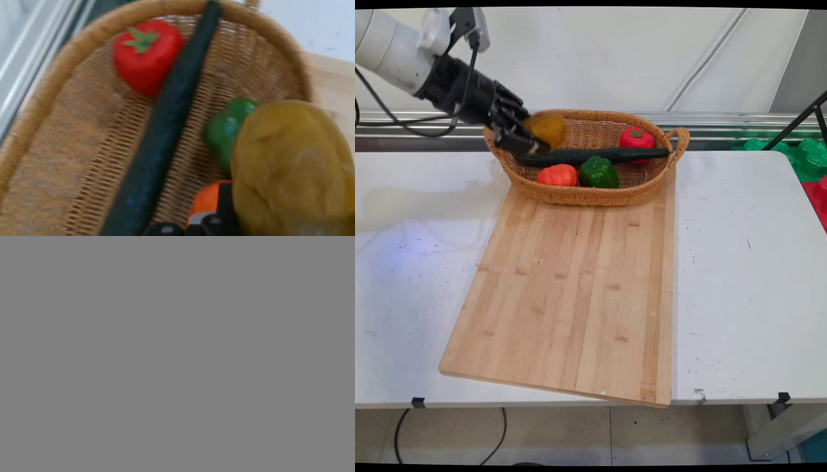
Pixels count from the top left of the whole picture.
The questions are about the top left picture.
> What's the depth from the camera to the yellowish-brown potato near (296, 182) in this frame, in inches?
roughly 5.4in
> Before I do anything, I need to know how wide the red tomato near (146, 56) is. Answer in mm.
roughly 63mm
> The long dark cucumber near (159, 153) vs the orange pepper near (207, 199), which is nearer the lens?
the orange pepper
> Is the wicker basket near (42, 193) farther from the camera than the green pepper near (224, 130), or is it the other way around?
the wicker basket
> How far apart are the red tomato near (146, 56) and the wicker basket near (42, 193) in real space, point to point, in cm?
roughly 16.2cm
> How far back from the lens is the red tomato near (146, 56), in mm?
roughly 395mm
